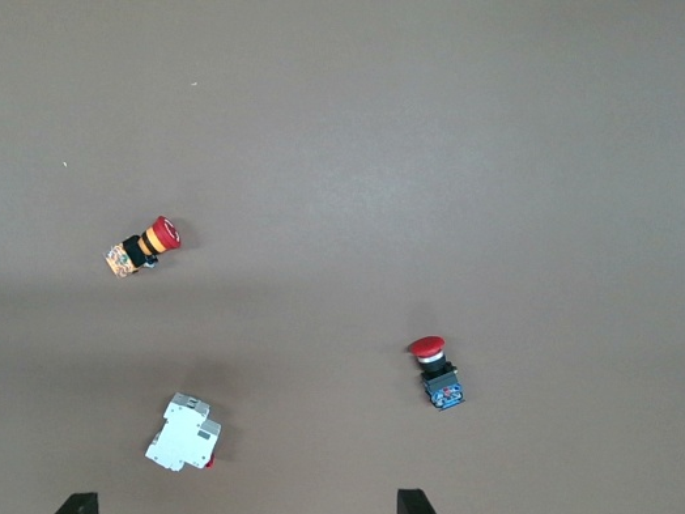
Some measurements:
What's the white breaker's width? 2.4 in
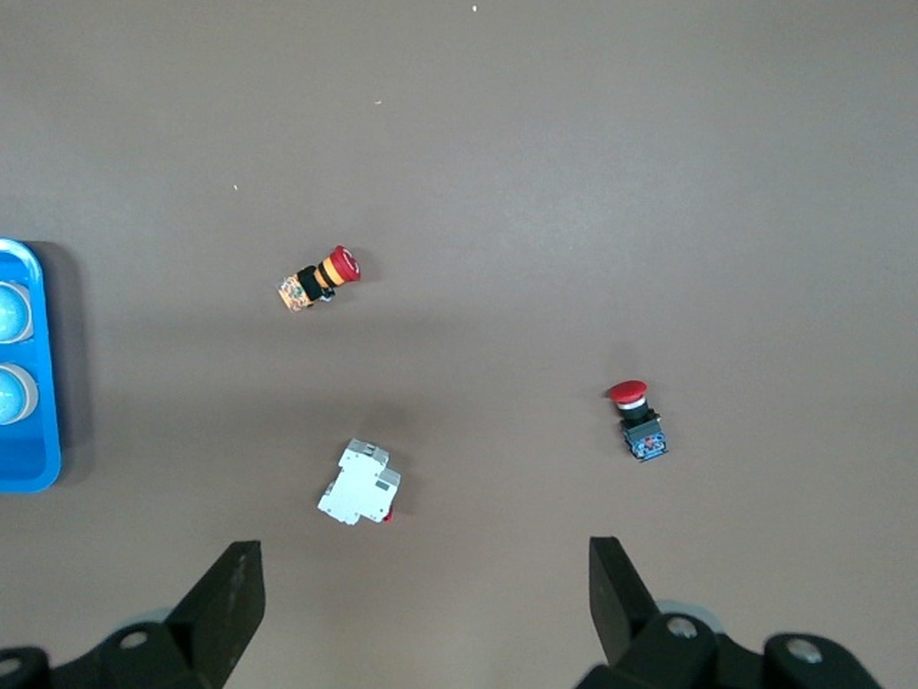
What's the white circuit breaker's width? 2.4 in
